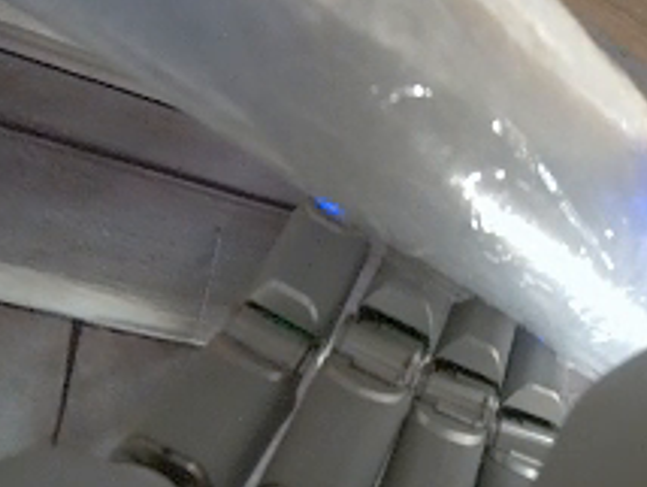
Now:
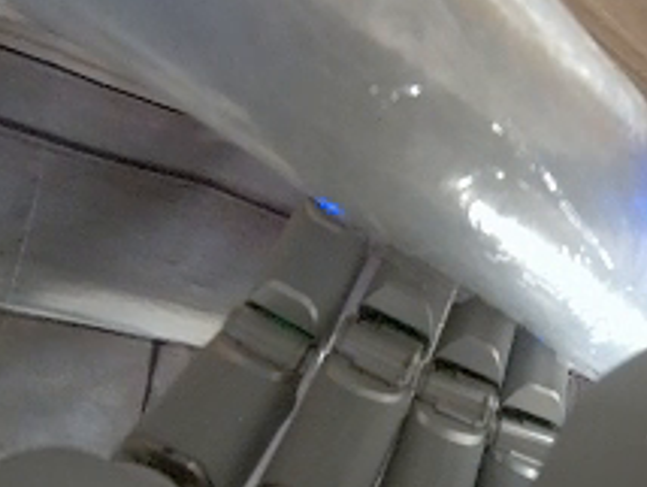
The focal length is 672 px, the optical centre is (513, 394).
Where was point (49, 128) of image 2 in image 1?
[238, 180]
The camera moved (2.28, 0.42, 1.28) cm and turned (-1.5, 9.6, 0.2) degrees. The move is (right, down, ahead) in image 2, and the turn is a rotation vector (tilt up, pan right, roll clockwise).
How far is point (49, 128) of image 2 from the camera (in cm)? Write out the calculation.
Match in image 1: (238, 180)
Lens distortion: small, but non-square pixels can throw off triangulation
Depth by eye ≈ 50.0 cm
